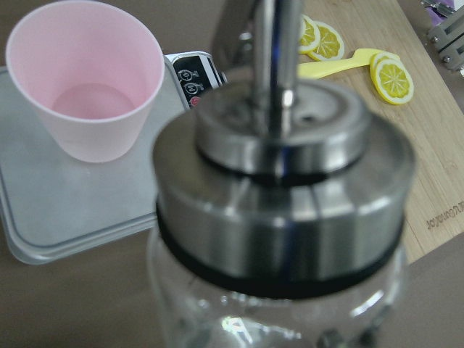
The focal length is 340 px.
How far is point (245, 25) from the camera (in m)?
0.23
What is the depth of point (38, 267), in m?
0.24
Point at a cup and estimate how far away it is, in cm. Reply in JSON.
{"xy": [85, 63], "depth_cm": 21.9}
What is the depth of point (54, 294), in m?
0.24
